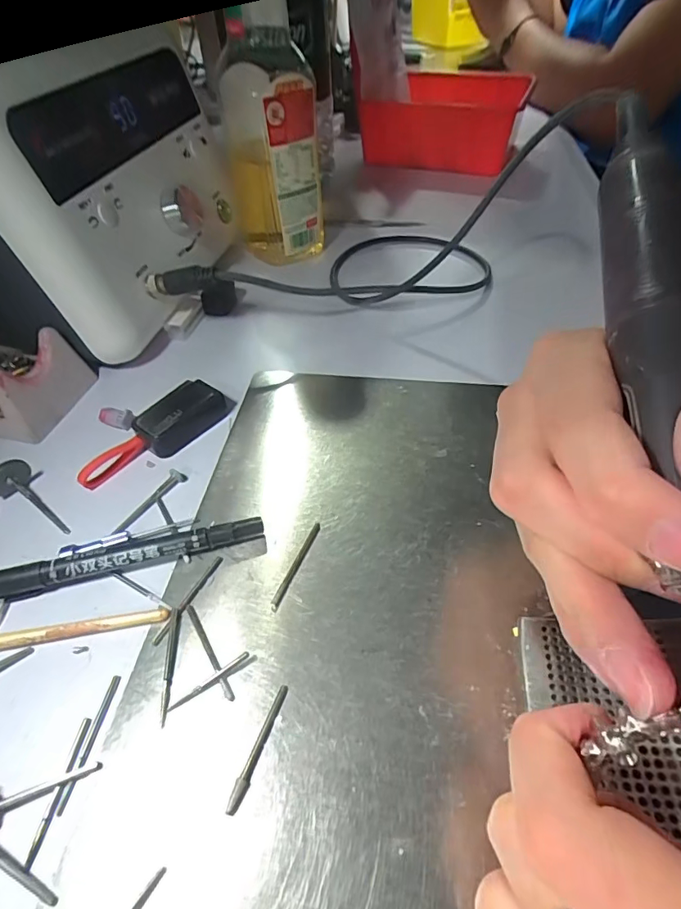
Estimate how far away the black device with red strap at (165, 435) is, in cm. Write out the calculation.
Edge pixels: (80, 470), (234, 405)
Actual size ≈ 9.2 cm
Apparent size = √((234 − 80)² + (470 − 405)²) = 167 px
Focal length ≈ 470 px
Distance from the camera = focal length × actual size / apparent size = 470 × 9.2 / 167 = 25.9 cm
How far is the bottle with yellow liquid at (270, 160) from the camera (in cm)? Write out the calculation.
Edge pixels: (262, 28), (278, 265)
Actual size ≈ 18.7 cm
Apparent size = √((278 − 262)² + (265 − 28)²) = 238 px
Distance from the camera = focal length × actual size / apparent size = 470 × 18.7 / 238 = 36.9 cm
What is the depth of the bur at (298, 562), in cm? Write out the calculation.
Edge pixels: (319, 522), (272, 610)
Actual size ≈ 4.5 cm
Apparent size = √((319 − 272)² + (610 − 522)²) = 100 px
Distance from the camera = focal length × actual size / apparent size = 470 × 4.5 / 100 = 21.1 cm
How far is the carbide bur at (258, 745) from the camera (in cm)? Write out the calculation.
Edge pixels: (283, 686), (229, 816)
Actual size ≈ 4.9 cm
Apparent size = √((283 − 229)² + (816 − 686)²) = 141 px
Distance from the camera = focal length × actual size / apparent size = 470 × 4.9 / 141 = 16.3 cm
